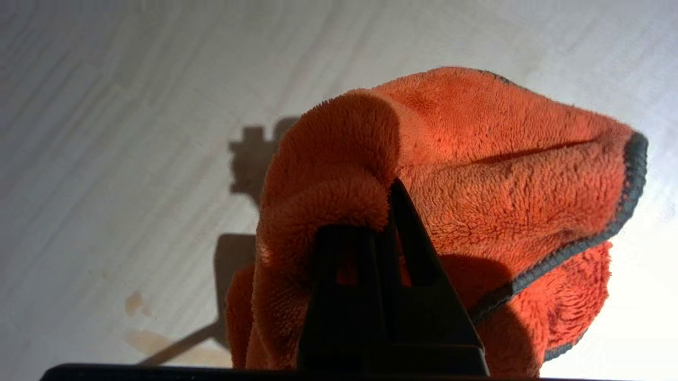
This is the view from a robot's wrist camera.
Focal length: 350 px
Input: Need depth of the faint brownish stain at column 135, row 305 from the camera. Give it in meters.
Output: 0.17
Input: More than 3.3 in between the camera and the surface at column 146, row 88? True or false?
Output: true
